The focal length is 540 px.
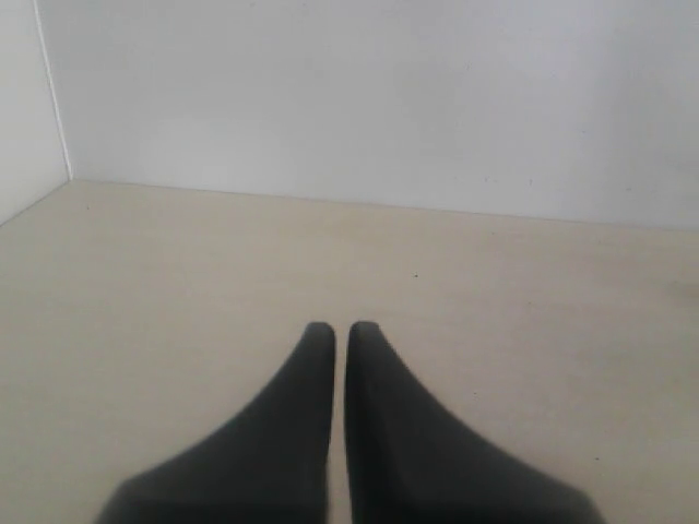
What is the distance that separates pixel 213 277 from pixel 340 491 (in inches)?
10.57

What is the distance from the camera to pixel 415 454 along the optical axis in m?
0.064

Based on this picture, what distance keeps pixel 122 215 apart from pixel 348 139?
28.8cm

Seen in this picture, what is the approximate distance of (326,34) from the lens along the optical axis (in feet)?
1.961

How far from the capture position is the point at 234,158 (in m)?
0.691

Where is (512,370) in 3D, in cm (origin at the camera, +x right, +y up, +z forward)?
(13.0, -10.5, 42.7)

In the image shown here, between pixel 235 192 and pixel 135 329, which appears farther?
pixel 235 192

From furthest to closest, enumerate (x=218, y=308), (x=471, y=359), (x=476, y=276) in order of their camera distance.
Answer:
(x=476, y=276) > (x=218, y=308) > (x=471, y=359)

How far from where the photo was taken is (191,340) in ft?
1.469

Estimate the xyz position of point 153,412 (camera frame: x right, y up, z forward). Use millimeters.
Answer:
(-135, -122, 378)

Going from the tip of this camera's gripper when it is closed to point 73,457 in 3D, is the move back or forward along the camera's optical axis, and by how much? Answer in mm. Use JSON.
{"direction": "forward", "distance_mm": 223}

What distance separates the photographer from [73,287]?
512mm

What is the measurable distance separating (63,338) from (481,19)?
19.81 inches

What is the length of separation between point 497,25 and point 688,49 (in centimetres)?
19.6

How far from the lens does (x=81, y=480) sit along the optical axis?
1.074ft

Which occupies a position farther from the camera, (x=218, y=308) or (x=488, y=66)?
(x=488, y=66)

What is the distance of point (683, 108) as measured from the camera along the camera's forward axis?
0.590 meters

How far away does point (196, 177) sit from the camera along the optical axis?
71.3 cm

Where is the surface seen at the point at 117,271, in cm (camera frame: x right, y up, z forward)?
(-23.0, -3.4, 54.0)

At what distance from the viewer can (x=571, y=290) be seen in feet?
1.748

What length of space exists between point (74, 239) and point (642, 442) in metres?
0.565

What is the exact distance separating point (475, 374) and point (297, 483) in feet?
1.270

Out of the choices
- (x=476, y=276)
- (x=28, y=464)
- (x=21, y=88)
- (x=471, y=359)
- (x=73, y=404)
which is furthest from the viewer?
(x=21, y=88)

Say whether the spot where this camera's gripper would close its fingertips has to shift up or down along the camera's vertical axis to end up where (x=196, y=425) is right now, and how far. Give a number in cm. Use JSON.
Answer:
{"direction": "down", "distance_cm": 9.6}

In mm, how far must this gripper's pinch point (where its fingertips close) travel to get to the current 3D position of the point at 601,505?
283

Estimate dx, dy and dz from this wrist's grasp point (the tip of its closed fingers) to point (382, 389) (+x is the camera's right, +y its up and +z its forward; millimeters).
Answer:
(4, 8, -36)

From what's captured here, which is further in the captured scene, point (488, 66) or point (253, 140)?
point (253, 140)
